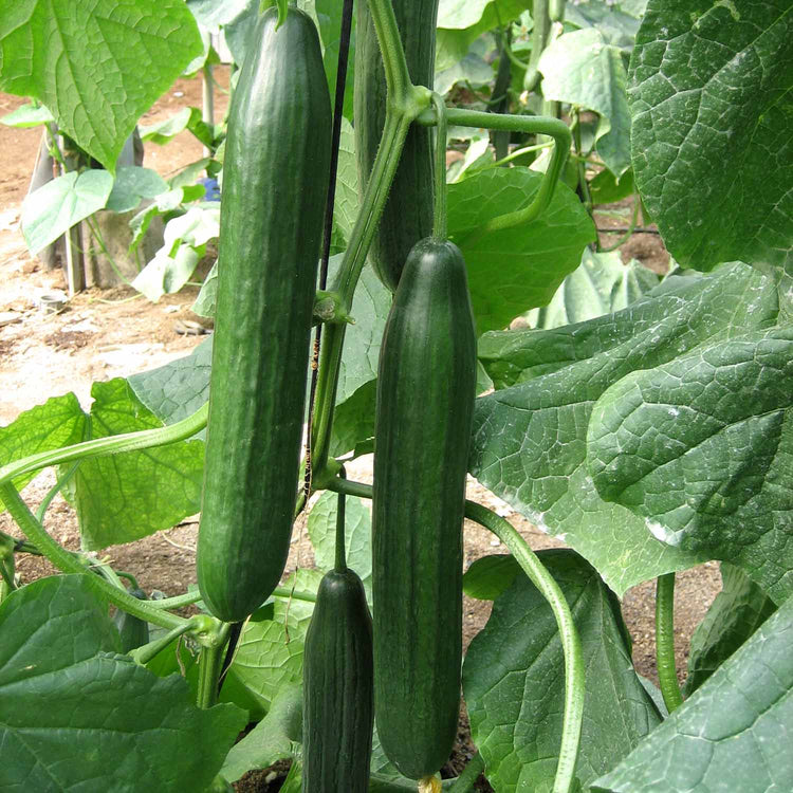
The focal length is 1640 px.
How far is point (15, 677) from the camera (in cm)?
64.4
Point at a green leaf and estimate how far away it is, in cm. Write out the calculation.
Pixel: (565, 403)
Endpoints: (523, 514), (736, 263)
Size in the image = √((736 − 523)² + (514 − 263)²) = 329 px
Real size ≈ 14.7 cm
Distance from the camera = focal length × real size ÷ size in the image = 1640 × 14.7 ÷ 329 = 73.3 cm
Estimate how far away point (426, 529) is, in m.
0.636
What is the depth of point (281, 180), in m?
0.592
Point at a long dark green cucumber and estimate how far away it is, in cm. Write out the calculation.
Pixel: (264, 312)
Endpoints: (235, 621), (290, 7)
Size in the image = √((290 − 235)² + (621 − 7)²) = 616 px
Real size ≈ 22.5 cm
Distance from the camera = focal length × real size ÷ size in the image = 1640 × 22.5 ÷ 616 = 59.9 cm
